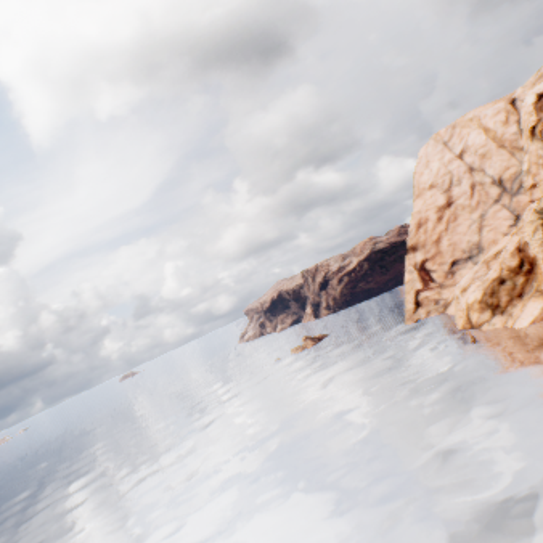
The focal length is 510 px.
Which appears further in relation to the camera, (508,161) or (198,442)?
(508,161)

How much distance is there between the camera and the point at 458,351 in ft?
201

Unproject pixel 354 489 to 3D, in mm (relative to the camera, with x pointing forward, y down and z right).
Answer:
(38228, 15019, 5242)

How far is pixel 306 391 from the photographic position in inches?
2925

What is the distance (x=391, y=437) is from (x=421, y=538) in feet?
50.7

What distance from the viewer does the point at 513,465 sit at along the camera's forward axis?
108 feet

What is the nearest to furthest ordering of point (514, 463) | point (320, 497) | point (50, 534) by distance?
1. point (514, 463)
2. point (320, 497)
3. point (50, 534)

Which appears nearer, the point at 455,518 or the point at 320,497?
the point at 455,518

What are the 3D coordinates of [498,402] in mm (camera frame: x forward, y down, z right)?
(42836, 9691, 16497)

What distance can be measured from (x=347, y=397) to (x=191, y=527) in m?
24.9

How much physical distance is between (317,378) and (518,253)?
31.9m

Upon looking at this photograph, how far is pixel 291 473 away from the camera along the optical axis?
46131 mm

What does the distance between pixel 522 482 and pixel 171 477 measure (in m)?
41.0

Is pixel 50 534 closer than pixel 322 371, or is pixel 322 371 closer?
pixel 50 534

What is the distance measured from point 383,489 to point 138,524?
25.8 meters

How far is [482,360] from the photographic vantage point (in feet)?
179

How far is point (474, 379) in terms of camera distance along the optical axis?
50007 mm

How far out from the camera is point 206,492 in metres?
50.3

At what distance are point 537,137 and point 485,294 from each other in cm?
2071

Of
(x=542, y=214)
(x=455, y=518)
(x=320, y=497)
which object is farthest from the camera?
(x=542, y=214)

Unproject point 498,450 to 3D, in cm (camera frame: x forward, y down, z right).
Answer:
(3546, 1097, 1357)

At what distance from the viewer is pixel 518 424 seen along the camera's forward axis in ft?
124

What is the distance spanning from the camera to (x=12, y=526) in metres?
70.7
